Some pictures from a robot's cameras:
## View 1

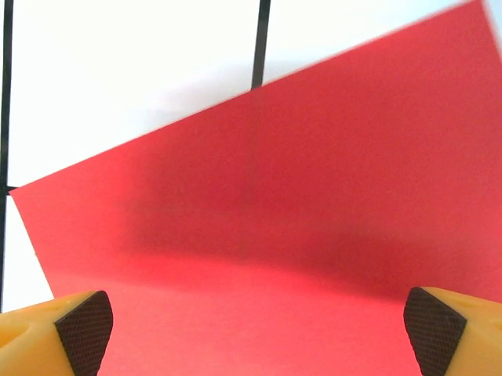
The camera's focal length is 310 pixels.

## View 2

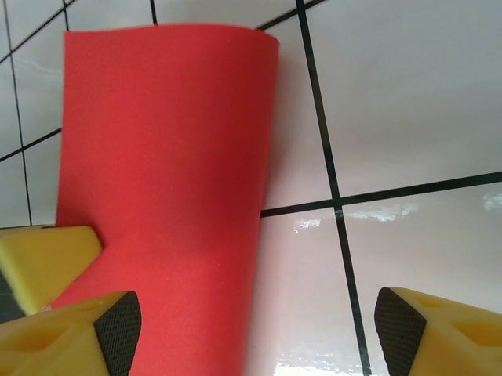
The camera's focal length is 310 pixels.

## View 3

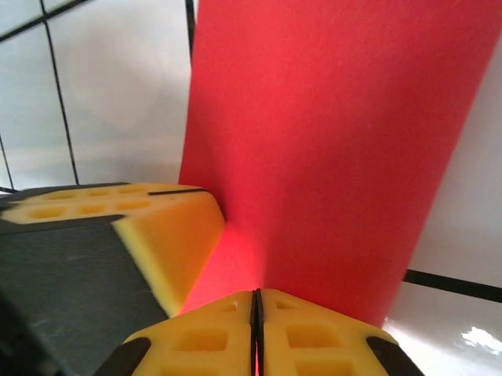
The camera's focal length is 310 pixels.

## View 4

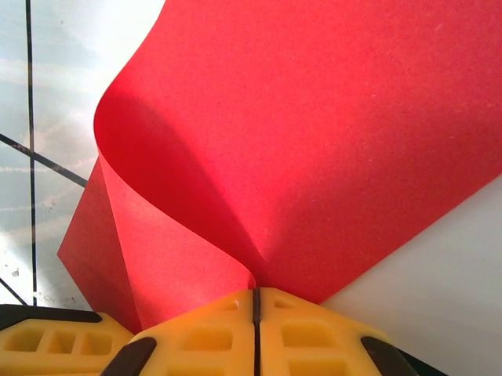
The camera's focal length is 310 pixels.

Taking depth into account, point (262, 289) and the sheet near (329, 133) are 2 inches apart.
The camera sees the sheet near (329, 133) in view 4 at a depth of 3 inches.
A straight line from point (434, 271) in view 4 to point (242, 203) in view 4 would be 2 inches long.
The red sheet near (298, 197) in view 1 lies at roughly 4 inches from the camera.
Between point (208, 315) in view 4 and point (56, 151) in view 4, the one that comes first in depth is point (208, 315) in view 4.
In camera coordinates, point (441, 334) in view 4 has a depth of 3 inches.
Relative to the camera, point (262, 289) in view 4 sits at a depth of 3 inches.
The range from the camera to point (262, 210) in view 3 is 4 inches.
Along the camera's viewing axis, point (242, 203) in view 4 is 3 inches out.
